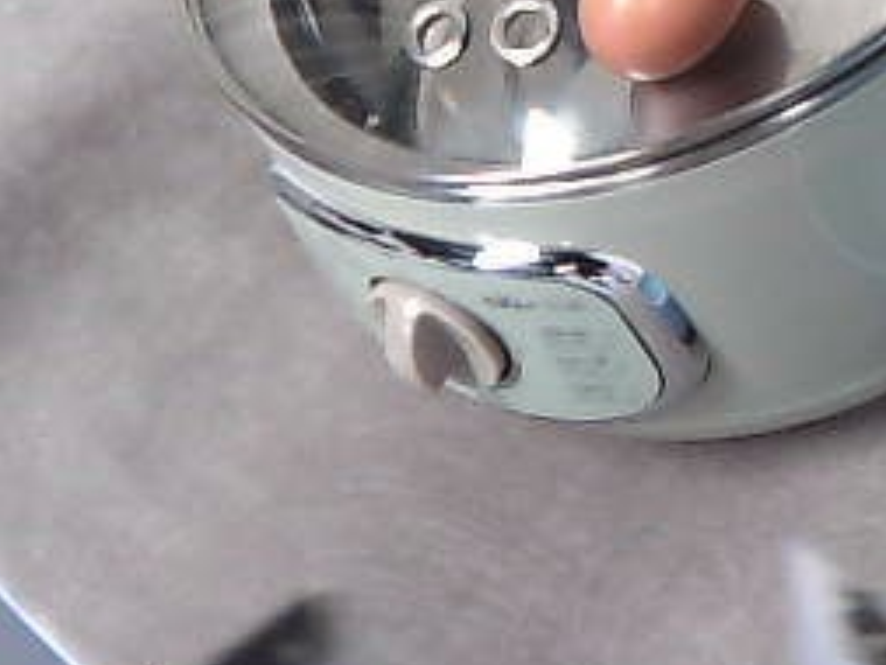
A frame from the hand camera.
[request] Estimate the knob located at (435,344)'s real width, not how big it looks in the image.
[reply] 35 millimeters
